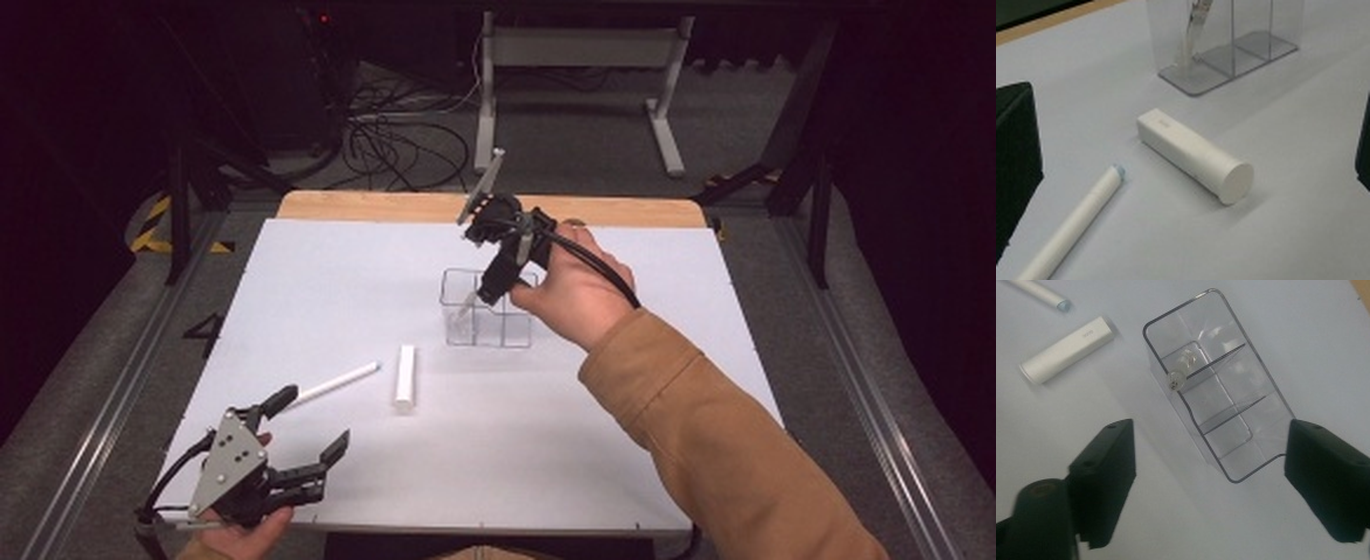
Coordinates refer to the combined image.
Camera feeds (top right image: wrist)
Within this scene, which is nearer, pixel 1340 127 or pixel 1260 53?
pixel 1340 127

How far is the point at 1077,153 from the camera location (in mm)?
290

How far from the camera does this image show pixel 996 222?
80 mm

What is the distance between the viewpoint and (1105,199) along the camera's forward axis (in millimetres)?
244

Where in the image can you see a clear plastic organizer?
(1260, 3)

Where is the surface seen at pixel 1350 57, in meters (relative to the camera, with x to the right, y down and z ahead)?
(0.149, -0.075, 0.364)

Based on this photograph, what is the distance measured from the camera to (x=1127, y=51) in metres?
0.416

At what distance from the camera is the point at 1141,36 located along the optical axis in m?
0.444

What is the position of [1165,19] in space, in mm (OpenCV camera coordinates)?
(-14, -94, 314)

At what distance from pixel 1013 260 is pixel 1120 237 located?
5.9 centimetres

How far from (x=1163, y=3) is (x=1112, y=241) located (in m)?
0.181

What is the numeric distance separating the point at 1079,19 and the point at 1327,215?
39.5 centimetres

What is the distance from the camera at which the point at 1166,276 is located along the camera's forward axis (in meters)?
0.206

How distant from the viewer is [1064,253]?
0.217 meters

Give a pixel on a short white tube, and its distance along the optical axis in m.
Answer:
(1195,156), 0.246 m

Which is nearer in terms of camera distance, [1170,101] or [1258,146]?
[1258,146]

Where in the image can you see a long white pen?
(1054, 253)

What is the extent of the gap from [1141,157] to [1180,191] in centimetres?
4.4

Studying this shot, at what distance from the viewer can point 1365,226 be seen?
0.220 metres

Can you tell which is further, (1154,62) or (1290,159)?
(1154,62)
